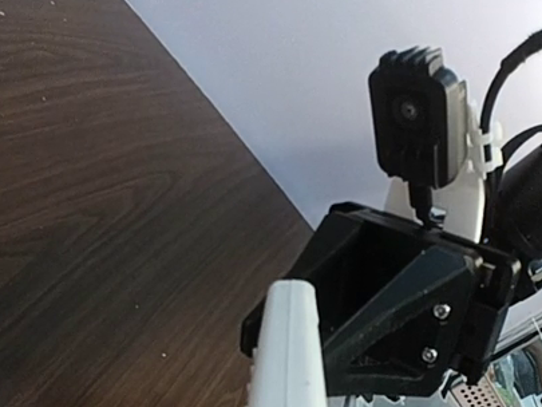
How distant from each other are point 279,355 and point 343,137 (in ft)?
2.150

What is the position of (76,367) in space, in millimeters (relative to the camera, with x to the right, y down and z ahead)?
(-123, 100, 252)

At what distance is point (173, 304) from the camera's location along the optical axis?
1.188 ft

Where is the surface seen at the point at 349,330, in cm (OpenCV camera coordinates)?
(2.7, 4.2, 14.5)

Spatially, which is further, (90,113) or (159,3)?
(159,3)

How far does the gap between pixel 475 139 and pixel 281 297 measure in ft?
0.354

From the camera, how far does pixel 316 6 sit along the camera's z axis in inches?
27.33

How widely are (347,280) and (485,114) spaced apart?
0.096m

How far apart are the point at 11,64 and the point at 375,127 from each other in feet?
1.198

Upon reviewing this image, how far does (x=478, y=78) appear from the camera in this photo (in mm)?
651

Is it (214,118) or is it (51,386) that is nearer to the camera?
(51,386)

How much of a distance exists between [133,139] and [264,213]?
0.217m

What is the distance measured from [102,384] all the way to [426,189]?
0.225m

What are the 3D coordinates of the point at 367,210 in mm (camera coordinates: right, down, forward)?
(49, 3, 225)

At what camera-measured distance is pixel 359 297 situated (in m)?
0.210

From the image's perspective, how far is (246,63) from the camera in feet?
2.433

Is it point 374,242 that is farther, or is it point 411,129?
point 374,242

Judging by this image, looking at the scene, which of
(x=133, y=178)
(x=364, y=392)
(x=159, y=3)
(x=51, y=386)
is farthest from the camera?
(x=159, y=3)

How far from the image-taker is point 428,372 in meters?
0.168

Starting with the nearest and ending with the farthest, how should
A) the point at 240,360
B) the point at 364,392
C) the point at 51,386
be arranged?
1. the point at 364,392
2. the point at 51,386
3. the point at 240,360

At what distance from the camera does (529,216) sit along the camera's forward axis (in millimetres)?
218

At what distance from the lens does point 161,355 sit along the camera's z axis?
31.4 centimetres

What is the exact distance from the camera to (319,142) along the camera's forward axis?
74.0cm
